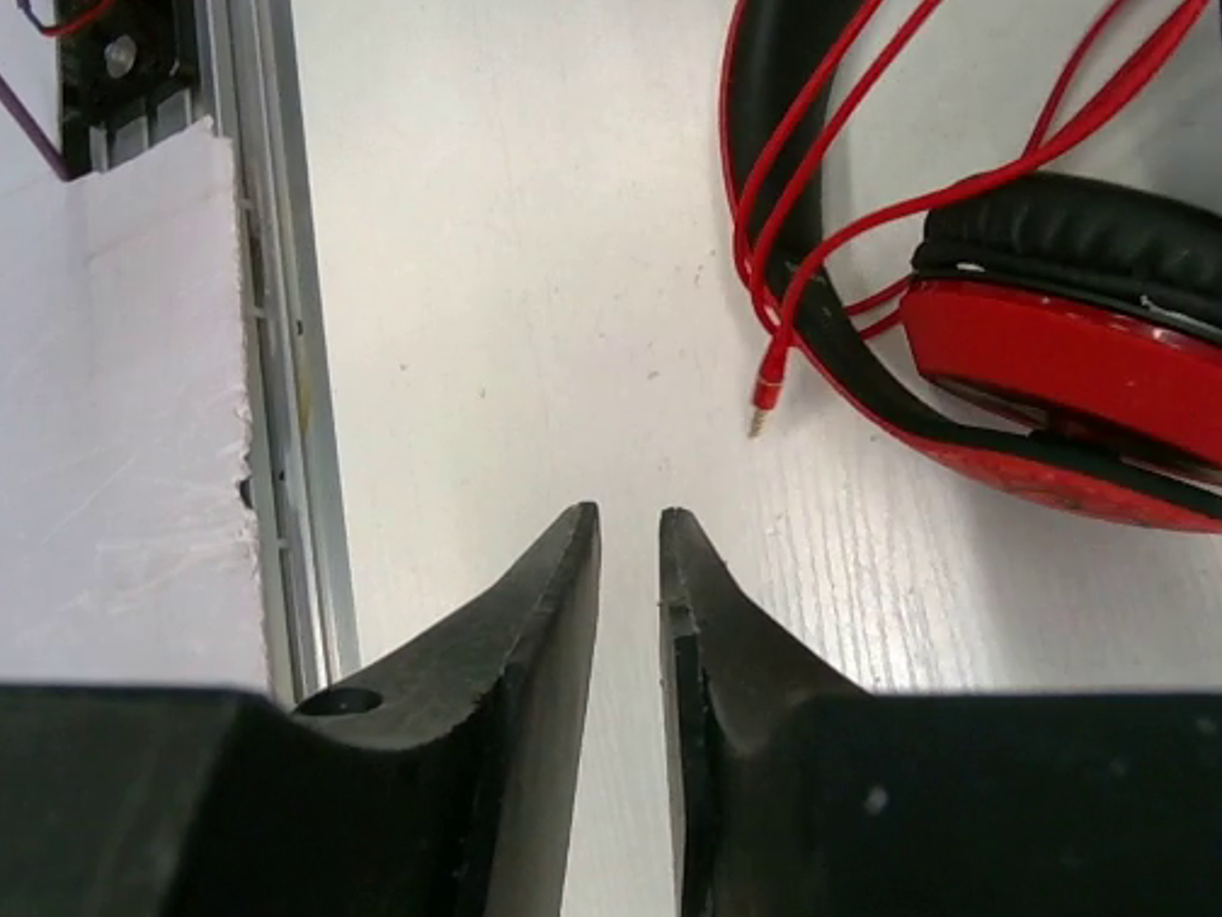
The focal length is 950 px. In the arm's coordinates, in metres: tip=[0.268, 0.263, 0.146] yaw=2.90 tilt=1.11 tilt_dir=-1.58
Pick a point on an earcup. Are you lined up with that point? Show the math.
Earcup: at (1104, 377)
Spot straight below the gripper: (838, 558)
Offset right in the picture ≈ 0.069 m
Offset up in the picture ≈ 0.027 m
Picture right, in the arm's axes = (cos(yaw), sin(yaw)) = (cos(2.90), sin(2.90)) = (-0.971, 0.239)
Picture up, in the arm's axes = (-sin(yaw), cos(yaw)) = (-0.239, -0.971)
Move = offset right × picture right + offset up × picture up = 0.069 × (-0.971, 0.239) + 0.027 × (-0.239, -0.971) = (-0.073, -0.010) m
New position = tip + move = (0.268, 0.263) + (-0.073, -0.010) = (0.195, 0.253) m
Length of the move = √((-0.073)² + (-0.010)²) = 0.074 m
Lined up (within 0.02 m)? 0.074 ≥ 0.02, so no
